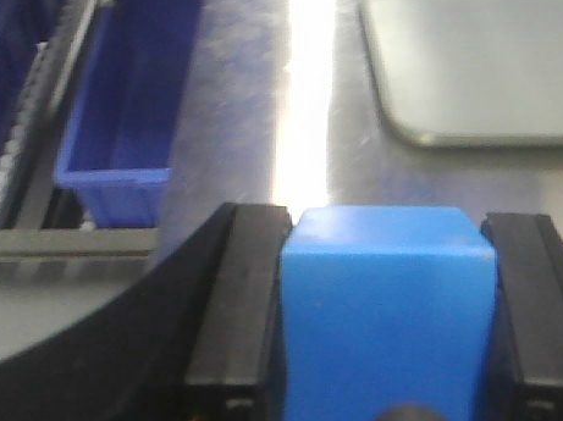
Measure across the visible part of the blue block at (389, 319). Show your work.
Actual size ≈ 3.5 cm
Opposite edges: (389, 206), (389, 408)
Size in the image = 408 - 206 = 202 px
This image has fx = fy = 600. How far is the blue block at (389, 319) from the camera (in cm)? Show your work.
Distance from the camera = focal length · actual size / size in the image = 600 · 3.5 / 202 = 10.4 cm
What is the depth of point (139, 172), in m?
1.00
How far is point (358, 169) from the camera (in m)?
0.37
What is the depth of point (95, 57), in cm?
118.3
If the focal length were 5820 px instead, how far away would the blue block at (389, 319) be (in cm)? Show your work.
Distance from the camera = focal length · actual size / size in the image = 5820 · 3.5 / 202 = 100.8 cm
